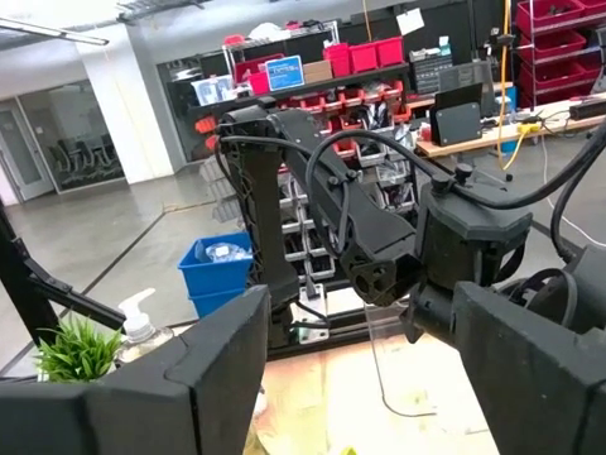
### What side-to-side motion aligns the claw with the bottle located at (x=148, y=336)?
left by 19.3cm

### How far back from the lens is the bottle located at (x=148, y=336)?
approx. 43.6cm

